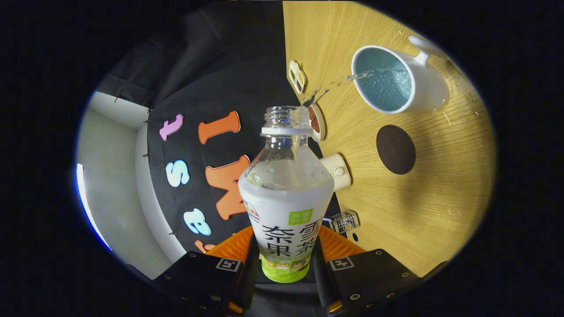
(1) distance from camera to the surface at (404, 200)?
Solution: Approx. 18.8 centimeters
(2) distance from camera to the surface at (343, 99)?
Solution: Approx. 30.7 centimeters
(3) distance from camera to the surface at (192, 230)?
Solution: Approx. 75.5 centimeters
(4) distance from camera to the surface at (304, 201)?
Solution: Approx. 7.0 centimeters
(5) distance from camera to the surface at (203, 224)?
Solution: Approx. 74.8 centimeters
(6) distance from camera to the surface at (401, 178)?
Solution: Approx. 19.4 centimeters
